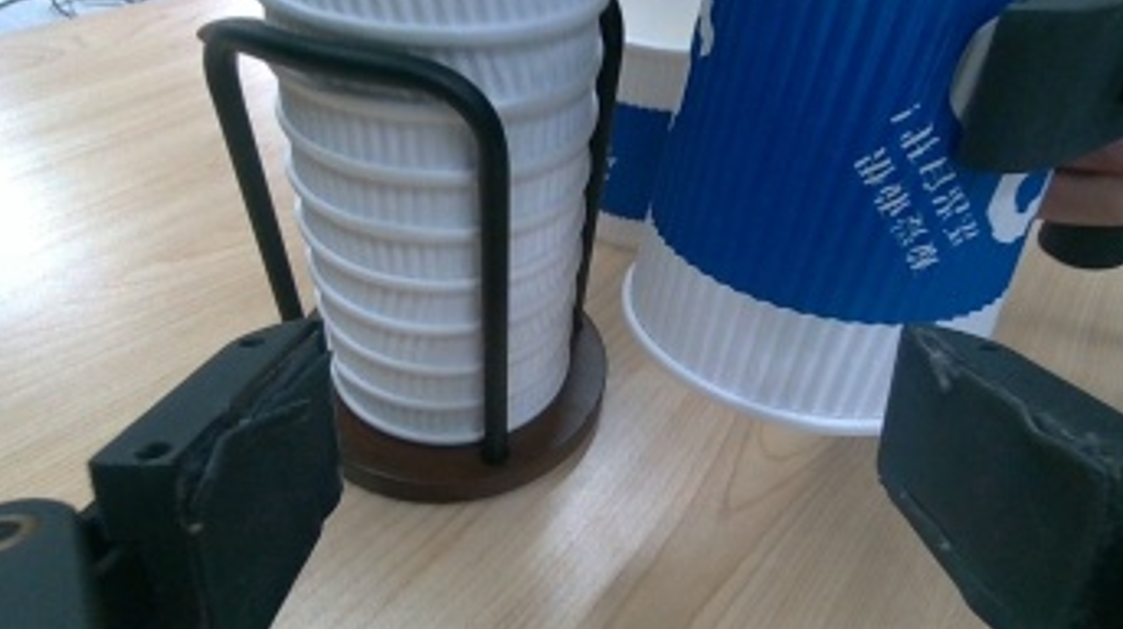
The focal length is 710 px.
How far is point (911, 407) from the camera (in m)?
0.094
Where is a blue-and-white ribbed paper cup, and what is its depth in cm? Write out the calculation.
Location: (833, 237)
Opposite edges: (672, 133), (1025, 231)
Size in pixels = √((1025 - 672)² + (231 - 133)²) = 366 px
Real size ≈ 6.3 cm
Depth = focal length · real size / size in pixels = 710 · 6.3 / 366 = 12.2 cm
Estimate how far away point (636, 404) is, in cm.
25.1
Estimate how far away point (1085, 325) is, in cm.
30.6
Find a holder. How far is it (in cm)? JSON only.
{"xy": [420, 473], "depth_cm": 21.0}
